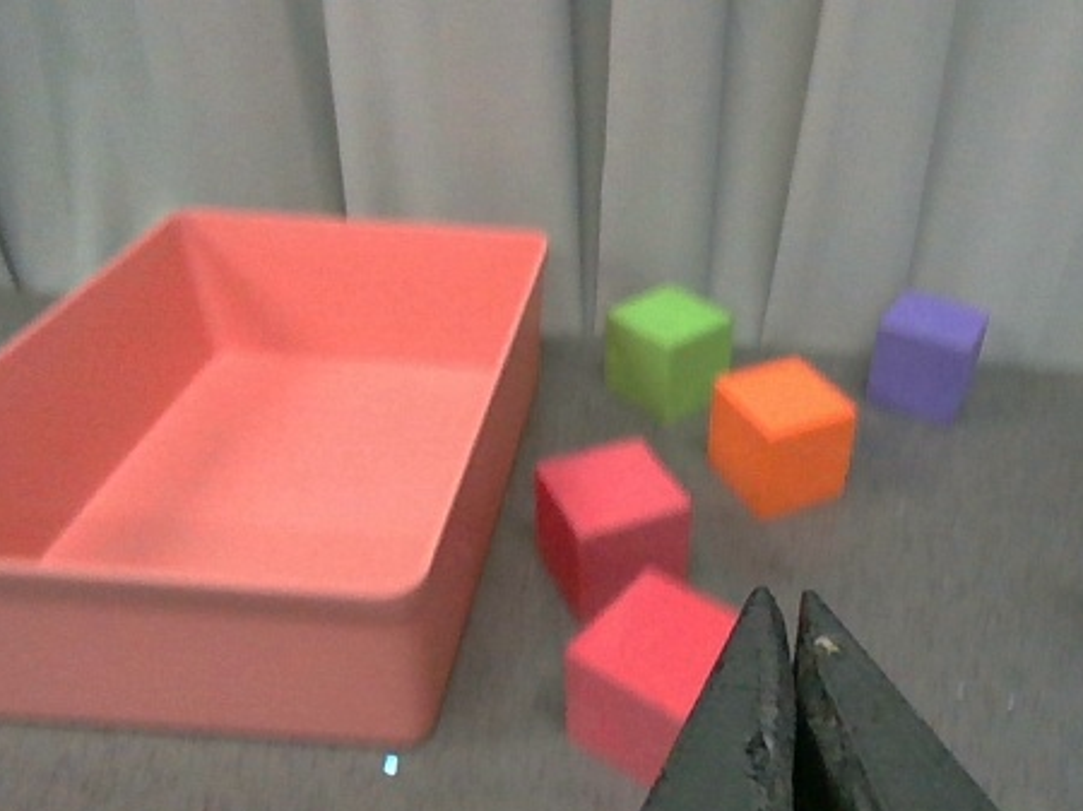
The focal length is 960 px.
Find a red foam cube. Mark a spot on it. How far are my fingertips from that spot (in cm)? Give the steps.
Where the fingertips would meet: at (780, 609), depth: about 10.2 cm
Red foam cube: at (643, 660), depth: about 38.0 cm
Forward = object depth - fingertip depth = 38.0 - 10.2 = 27.8 cm
Right of the fingertips: about -2.6 cm
Down from the fingertips: about 7.1 cm
Distance = sqrt(forward^2 + right^2 + down^2) = sqrt(27.8^2 + (-2.6)^2 + 7.1^2) = 28.8 cm
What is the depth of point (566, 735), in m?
0.418
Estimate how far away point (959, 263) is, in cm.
69.0
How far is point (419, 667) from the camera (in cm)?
38.0
